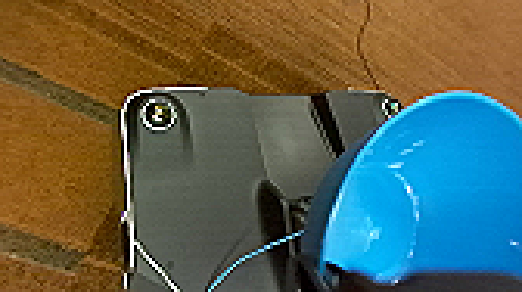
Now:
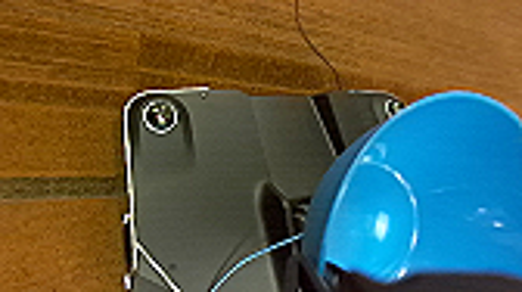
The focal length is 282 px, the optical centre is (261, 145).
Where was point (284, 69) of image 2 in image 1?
hidden
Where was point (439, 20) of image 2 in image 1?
hidden
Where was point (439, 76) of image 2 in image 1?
hidden
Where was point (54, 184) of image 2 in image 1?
[91, 105]
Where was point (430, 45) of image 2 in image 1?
hidden
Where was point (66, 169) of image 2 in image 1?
[107, 97]
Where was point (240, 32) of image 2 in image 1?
[297, 53]
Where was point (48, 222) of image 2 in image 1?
[71, 132]
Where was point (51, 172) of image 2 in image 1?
[93, 94]
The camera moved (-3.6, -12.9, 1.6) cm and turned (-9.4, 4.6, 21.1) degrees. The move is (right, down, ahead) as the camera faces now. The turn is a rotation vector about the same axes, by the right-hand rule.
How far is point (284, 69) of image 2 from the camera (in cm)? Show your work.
Match in image 1: hidden, so can't triangulate
Depth by eye ~ 97.1 cm
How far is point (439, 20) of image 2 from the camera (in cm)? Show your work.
Match in image 1: hidden, so can't triangulate
Depth by eye ~ 138.9 cm
